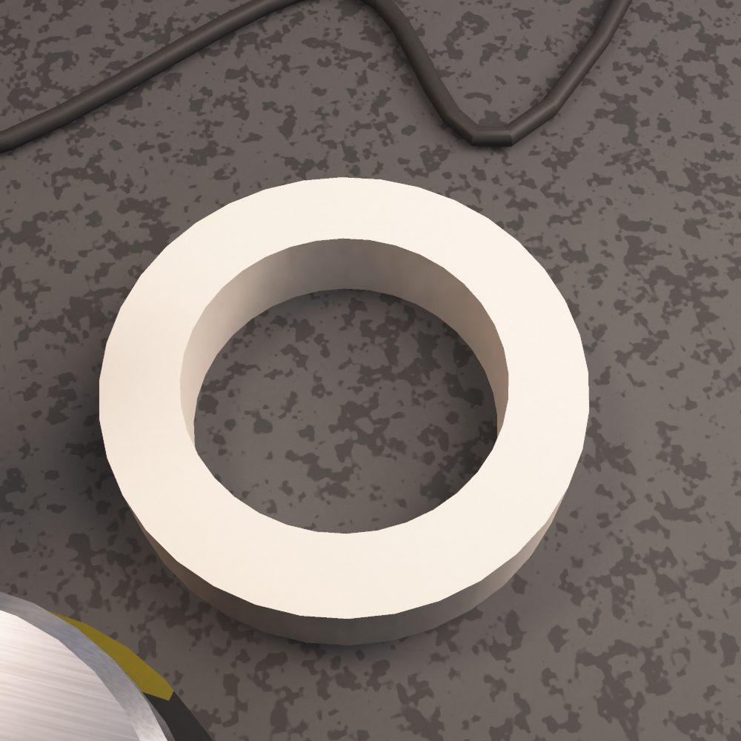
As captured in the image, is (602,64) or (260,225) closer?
(260,225)

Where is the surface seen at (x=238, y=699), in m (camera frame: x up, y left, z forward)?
(-0.073, 0.029, 0.248)

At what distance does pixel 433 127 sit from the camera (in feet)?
1.053

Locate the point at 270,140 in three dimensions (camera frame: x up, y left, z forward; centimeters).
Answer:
(6.6, 2.9, 31.8)

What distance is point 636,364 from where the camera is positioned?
0.287 meters

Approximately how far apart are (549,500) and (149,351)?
0.098 m

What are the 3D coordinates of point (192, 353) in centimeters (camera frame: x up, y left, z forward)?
(0.4, 4.3, 26.7)

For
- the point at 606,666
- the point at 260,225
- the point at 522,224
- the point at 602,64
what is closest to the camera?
the point at 606,666

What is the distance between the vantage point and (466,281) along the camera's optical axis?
0.884 ft

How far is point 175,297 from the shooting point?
0.875ft

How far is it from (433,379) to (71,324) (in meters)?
0.095

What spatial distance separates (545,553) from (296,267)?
3.69 inches

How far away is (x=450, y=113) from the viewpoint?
31.6 centimetres

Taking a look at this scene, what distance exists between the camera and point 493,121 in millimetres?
322

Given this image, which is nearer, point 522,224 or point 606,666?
point 606,666

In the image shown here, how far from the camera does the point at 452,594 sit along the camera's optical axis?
0.235 metres

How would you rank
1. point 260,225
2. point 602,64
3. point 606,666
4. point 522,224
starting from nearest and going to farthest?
point 606,666 < point 260,225 < point 522,224 < point 602,64

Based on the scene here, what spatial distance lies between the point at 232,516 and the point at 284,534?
0.040 ft

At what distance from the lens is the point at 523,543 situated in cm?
24.0

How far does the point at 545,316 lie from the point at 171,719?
0.165m

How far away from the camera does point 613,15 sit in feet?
1.093

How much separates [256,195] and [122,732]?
0.194 meters
